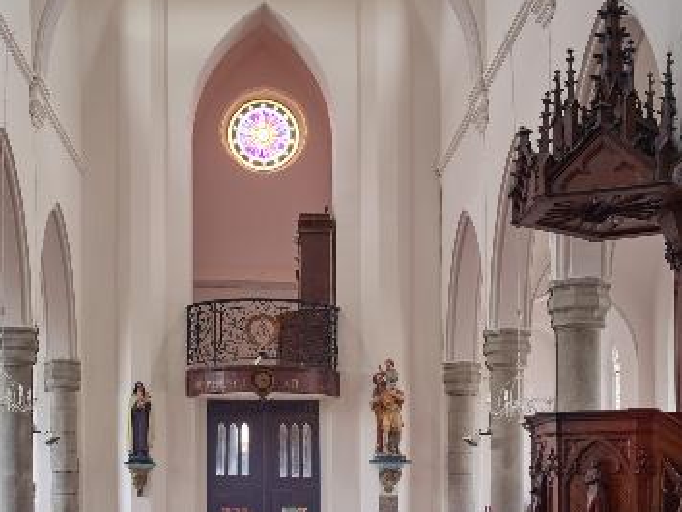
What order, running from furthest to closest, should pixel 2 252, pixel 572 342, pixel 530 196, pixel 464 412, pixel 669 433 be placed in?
pixel 464 412 > pixel 2 252 > pixel 572 342 > pixel 530 196 > pixel 669 433

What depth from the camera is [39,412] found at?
1140 inches

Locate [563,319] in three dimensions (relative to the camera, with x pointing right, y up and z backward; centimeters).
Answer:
(239, -69, -1551)

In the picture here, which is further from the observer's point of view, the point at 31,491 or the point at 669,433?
the point at 31,491

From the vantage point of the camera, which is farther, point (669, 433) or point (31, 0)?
point (31, 0)

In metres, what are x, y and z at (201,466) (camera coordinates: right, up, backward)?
(-2.59, -3.92, -26.55)

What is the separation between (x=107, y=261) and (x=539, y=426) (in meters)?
18.1

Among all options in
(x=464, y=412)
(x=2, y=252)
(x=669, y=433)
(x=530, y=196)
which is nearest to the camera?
(x=669, y=433)

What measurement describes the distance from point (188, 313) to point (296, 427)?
294 cm

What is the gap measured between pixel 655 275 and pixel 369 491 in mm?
6595

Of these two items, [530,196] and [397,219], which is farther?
[397,219]

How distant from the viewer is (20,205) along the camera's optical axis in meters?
20.3

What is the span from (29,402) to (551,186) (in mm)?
12343

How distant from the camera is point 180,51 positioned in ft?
89.5

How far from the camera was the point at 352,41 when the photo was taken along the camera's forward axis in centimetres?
2738

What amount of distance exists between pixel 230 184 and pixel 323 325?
4068 millimetres

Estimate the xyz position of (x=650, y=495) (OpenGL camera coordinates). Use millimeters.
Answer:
(1915, -1486, -8914)

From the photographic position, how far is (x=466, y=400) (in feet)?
82.5

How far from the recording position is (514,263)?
20.3 meters

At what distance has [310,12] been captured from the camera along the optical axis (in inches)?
1077

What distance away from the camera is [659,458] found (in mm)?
8926

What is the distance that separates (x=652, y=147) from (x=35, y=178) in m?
13.2

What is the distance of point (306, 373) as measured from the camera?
25.6 m
